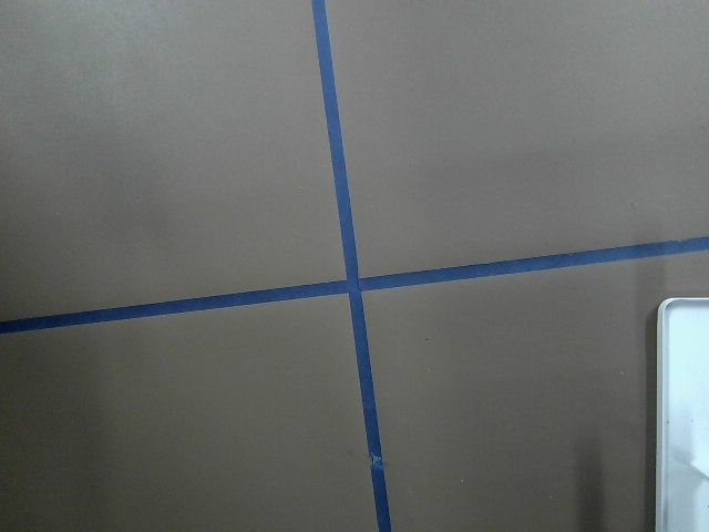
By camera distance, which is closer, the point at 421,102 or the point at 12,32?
the point at 421,102

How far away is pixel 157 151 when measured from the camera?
1.323 feet

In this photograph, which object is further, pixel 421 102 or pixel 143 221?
pixel 143 221

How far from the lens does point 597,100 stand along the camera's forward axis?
36.7 centimetres

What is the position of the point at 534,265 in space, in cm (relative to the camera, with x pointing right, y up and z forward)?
(13.1, 0.3, 37.5)

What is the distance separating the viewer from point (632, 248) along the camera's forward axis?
36.8cm

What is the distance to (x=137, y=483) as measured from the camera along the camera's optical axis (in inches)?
16.29

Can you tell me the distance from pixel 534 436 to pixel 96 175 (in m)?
0.39

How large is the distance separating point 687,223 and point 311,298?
275 millimetres

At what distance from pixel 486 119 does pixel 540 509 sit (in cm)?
29.0

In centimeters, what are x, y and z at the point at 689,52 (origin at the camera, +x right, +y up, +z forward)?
(23.5, 15.2, 35.9)

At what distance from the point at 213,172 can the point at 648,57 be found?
328 millimetres

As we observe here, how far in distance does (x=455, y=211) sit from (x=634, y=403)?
18.9 centimetres

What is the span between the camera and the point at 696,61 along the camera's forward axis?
35.9cm

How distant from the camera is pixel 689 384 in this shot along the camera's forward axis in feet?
1.20

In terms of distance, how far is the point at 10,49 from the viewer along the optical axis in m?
0.41

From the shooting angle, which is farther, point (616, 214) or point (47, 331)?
point (47, 331)

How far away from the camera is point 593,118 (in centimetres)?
36.8

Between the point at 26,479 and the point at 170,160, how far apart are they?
290mm

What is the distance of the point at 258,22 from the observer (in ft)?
1.28

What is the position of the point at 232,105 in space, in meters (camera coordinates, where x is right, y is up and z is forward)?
(-0.094, 0.125, 0.396)
